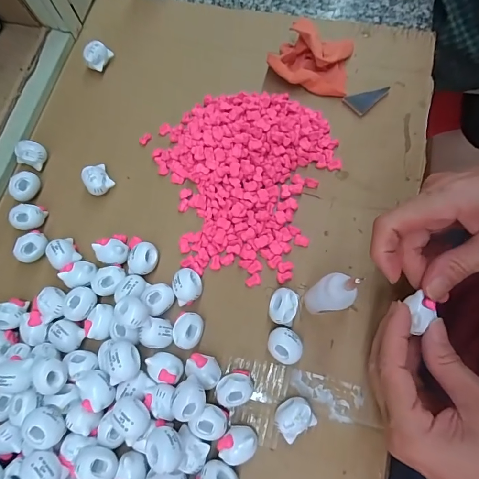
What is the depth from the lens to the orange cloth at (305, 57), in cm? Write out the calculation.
Edges: (267, 55), (345, 94)
Real size across the view ≈ 7.9 cm
Size in the image = √((345 - 267)² + (94 - 55)²) = 87 px
Focal length ≈ 350 px
Depth = focal length × real size / size in the image = 350 × 7.9 / 87 = 31.8 cm
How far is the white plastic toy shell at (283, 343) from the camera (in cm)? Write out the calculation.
Edges: (285, 327), (285, 365)
Real size across the view ≈ 2.7 cm
Size in the image = 365 - 327 = 38 px
Depth = focal length × real size / size in the image = 350 × 2.7 / 38 = 24.9 cm
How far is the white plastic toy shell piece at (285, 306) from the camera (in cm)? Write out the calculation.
Edges: (284, 287), (284, 325)
Real size across the view ≈ 2.9 cm
Size in the image = 325 - 287 = 38 px
Depth = focal length × real size / size in the image = 350 × 2.9 / 38 = 26.7 cm
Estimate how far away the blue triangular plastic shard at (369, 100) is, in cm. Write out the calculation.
Edges: (342, 100), (389, 89)
Real size across the view ≈ 4.4 cm
Size in the image = √((389 - 342)² + (100 - 89)²) = 48 px
Depth = focal length × real size / size in the image = 350 × 4.4 / 48 = 32.1 cm
